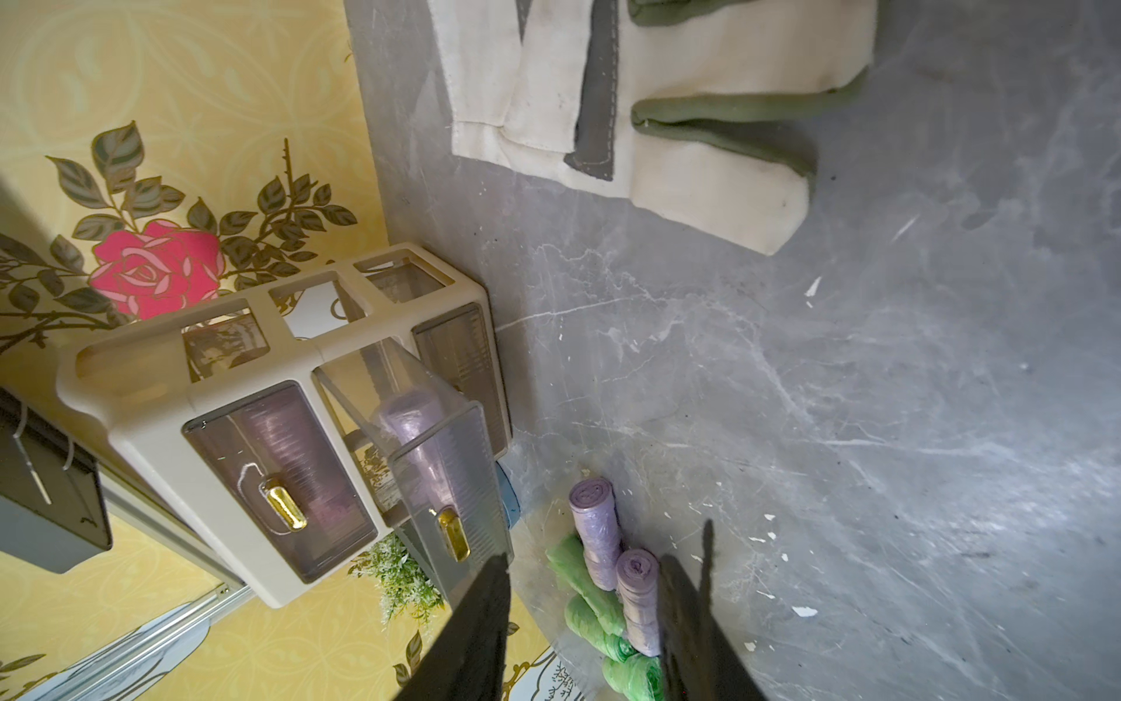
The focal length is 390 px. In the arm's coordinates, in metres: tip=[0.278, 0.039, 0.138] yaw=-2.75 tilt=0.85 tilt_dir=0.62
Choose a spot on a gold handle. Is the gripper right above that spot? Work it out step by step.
Gold handle: pixel (282, 502)
Going straight down, the gripper lands at: (812, 347)
Gap right in the image ≈ -0.255 m
Gap up in the image ≈ -0.175 m
Image right, in the arm's axes = (cos(yaw), sin(yaw)) = (cos(-2.75), sin(-2.75)) = (-0.924, -0.382)
Image up, in the arm's axes = (-sin(yaw), cos(yaw)) = (0.382, -0.924)
Move = gap right × image right + gap up × image up = -0.255 × (-0.924, -0.382) + (-0.175) × (0.382, -0.924) = (0.169, 0.259) m
Target = tip + move = (0.278, 0.039) + (0.169, 0.259) = (0.447, 0.298) m
Distance to move = √(0.169² + 0.259²) = 0.309 m
Lined up (within 0.02 m)? 0.309 ≥ 0.02, so no
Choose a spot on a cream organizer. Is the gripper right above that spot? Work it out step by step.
Cream organizer: pixel (301, 405)
Going straight down, the gripper lands at: (812, 347)
Gap right in the image ≈ -0.263 m
Gap up in the image ≈ -0.109 m
Image right, in the arm's axes = (cos(yaw), sin(yaw)) = (cos(-2.75), sin(-2.75)) = (-0.924, -0.382)
Image up, in the arm's axes = (-sin(yaw), cos(yaw)) = (0.382, -0.924)
Move = gap right × image right + gap up × image up = -0.263 × (-0.924, -0.382) + (-0.109) × (0.382, -0.924) = (0.201, 0.201) m
Target = tip + move = (0.278, 0.039) + (0.201, 0.201) = (0.479, 0.240) m
Distance to move = √(0.201² + 0.201²) = 0.284 m
Lined up (within 0.02 m)? 0.284 ≥ 0.02, so no
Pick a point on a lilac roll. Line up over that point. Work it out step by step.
Lilac roll: pixel (589, 498)
Going straight down, the gripper lands at: (812, 347)
Gap right in the image ≈ -0.105 m
Gap up in the image ≈ -0.189 m
Image right, in the arm's axes = (cos(yaw), sin(yaw)) = (cos(-2.75), sin(-2.75)) = (-0.924, -0.382)
Image up, in the arm's axes = (-sin(yaw), cos(yaw)) = (0.382, -0.924)
Move = gap right × image right + gap up × image up = -0.105 × (-0.924, -0.382) + (-0.189) × (0.382, -0.924) = (0.025, 0.215) m
Target = tip + move = (0.278, 0.039) + (0.025, 0.215) = (0.303, 0.254) m
Distance to move = √(0.025² + 0.215²) = 0.216 m
Lined up to begin with (within 0.02 m)? 0.216 ≥ 0.02, so no
